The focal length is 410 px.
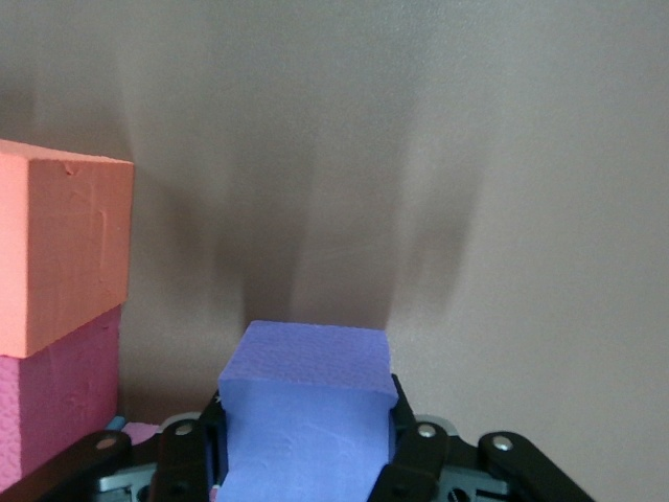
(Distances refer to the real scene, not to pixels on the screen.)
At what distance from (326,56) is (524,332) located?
146mm

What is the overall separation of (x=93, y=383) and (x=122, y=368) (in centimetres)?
1.9

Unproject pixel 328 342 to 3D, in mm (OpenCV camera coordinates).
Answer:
(-4, 35, 162)

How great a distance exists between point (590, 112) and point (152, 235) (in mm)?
190

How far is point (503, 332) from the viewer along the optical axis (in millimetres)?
182

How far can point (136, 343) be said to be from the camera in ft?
0.611

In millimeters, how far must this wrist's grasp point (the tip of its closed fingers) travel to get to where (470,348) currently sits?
76

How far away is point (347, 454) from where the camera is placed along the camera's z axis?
5.19 inches

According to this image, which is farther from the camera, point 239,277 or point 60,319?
point 239,277

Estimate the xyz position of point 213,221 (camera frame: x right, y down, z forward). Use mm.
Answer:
(-53, -15, 174)

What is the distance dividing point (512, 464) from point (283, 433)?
6.9 cm

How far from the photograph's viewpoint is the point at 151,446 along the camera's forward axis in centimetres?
11.3

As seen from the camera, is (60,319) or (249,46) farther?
(249,46)

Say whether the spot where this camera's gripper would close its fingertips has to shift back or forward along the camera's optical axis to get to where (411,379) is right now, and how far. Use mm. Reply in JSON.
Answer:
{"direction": "forward", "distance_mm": 23}

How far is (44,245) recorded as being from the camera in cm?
12.5

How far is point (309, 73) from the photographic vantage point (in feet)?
0.530

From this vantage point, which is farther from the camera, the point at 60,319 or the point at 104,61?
the point at 104,61

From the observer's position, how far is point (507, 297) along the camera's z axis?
179mm

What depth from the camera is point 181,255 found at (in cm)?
17.7

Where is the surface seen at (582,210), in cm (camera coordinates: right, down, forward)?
(10.4, -1.9, 17.1)

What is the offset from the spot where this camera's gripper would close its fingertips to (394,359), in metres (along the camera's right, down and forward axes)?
(0.036, -0.015, 0.021)

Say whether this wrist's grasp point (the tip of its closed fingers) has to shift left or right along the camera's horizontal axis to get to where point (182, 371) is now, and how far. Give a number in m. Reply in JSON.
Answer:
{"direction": "left", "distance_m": 0.062}

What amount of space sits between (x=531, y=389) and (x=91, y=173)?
20.5 centimetres

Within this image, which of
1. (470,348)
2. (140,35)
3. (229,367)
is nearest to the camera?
(229,367)

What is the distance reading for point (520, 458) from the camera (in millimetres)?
101

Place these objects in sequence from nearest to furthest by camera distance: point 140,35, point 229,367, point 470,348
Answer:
point 229,367 → point 140,35 → point 470,348

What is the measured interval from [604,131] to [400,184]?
0.281ft
